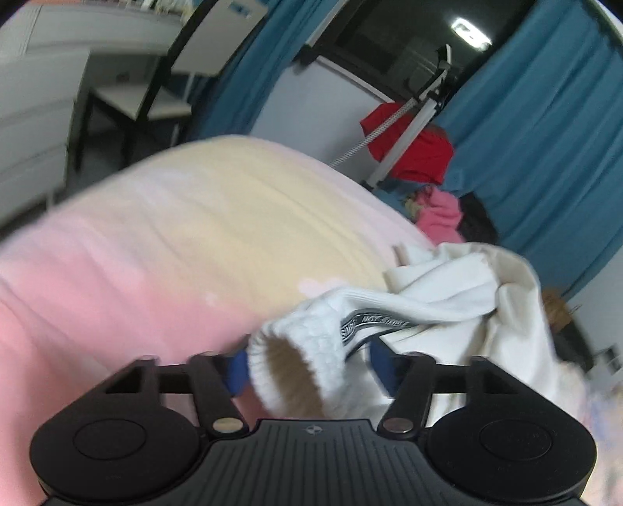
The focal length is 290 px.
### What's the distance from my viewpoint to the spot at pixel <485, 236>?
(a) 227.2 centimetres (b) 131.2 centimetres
b

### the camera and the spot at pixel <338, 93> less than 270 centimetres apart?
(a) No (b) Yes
b

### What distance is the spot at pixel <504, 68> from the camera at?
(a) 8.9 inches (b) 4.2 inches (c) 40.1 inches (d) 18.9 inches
c

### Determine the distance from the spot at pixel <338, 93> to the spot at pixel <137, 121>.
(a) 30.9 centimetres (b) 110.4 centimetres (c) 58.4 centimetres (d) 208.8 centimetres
b

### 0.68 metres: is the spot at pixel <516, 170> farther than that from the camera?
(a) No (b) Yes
b

